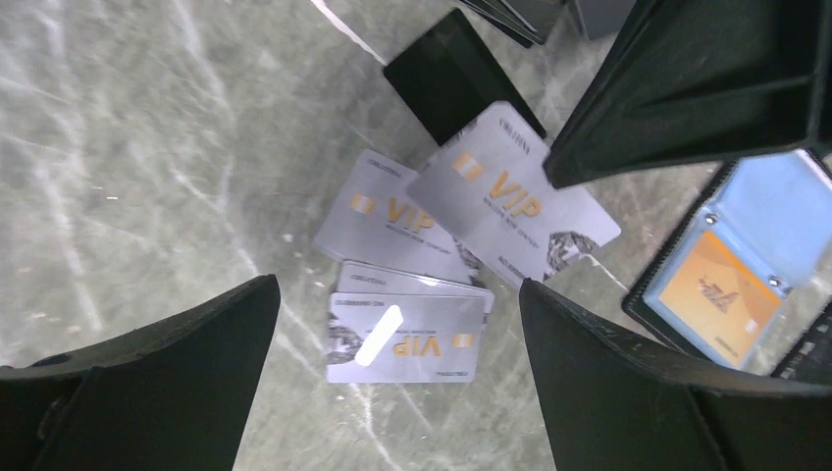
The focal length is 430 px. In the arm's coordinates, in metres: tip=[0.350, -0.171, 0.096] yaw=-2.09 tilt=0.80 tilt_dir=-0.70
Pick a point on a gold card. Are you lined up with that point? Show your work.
Gold card: at (717, 296)
Where the gripper would land if lowered straight down: (377, 256)
Error right in the picture: about 0.219 m
Error up in the picture: about -0.030 m
Picture right, in the arm's axes = (cos(yaw), sin(yaw)) = (cos(-2.09), sin(-2.09)) = (-0.496, -0.868)
Picture up, in the arm's axes = (-sin(yaw), cos(yaw)) = (0.868, -0.496)
Move = error right * picture right + error up * picture up = 0.219 * (-0.496, -0.868) + (-0.030) * (0.868, -0.496) = (-0.135, -0.175) m
Goal = tip + move = (0.350, -0.171) + (-0.135, -0.175) = (0.215, -0.346) m
Distance to move = sqrt((-0.135)^2 + (-0.175)^2) = 0.221 m
Lined up (within 0.02 m)? 0.221 >= 0.02, so no
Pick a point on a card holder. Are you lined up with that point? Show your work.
Card holder: at (741, 252)
Where the gripper would land if lowered straight down: (377, 256)
Error right in the picture: about 0.234 m
Error up in the picture: about -0.002 m
Picture right, in the arm's axes = (cos(yaw), sin(yaw)) = (cos(-2.09), sin(-2.09)) = (-0.496, -0.868)
Picture up, in the arm's axes = (-sin(yaw), cos(yaw)) = (0.868, -0.496)
Move = error right * picture right + error up * picture up = 0.234 * (-0.496, -0.868) + (-0.002) * (0.868, -0.496) = (-0.118, -0.202) m
Goal = tip + move = (0.350, -0.171) + (-0.118, -0.202) = (0.232, -0.373) m
Distance to move = sqrt((-0.118)^2 + (-0.202)^2) = 0.234 m
Lined up (within 0.02 m)? 0.234 >= 0.02, so no
